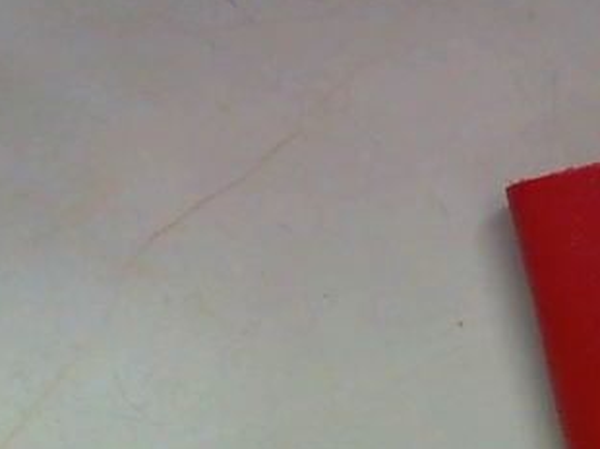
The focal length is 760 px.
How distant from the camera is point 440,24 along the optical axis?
0.344 ft

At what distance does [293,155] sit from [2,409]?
0.052m

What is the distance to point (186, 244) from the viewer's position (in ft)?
0.345

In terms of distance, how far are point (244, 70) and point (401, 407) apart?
0.051m

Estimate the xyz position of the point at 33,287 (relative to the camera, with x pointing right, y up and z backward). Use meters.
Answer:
(-0.035, -0.009, -0.106)

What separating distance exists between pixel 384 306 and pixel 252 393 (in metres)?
0.021

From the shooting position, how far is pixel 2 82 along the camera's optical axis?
10.8 cm

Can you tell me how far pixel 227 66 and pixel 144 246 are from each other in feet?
0.088

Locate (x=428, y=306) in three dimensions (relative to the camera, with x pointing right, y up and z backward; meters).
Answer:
(0.018, -0.011, -0.103)

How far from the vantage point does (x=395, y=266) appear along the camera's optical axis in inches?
4.07

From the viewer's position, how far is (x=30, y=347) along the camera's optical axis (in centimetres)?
10.6

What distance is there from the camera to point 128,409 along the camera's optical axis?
0.343 feet

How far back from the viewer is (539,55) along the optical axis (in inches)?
4.08

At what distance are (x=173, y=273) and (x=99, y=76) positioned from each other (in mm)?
29

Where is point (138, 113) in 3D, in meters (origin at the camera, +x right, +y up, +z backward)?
(-0.022, 0.015, -0.107)

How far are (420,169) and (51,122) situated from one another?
50 mm

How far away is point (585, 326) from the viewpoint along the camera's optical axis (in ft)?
0.310

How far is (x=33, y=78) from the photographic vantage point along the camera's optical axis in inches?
4.25
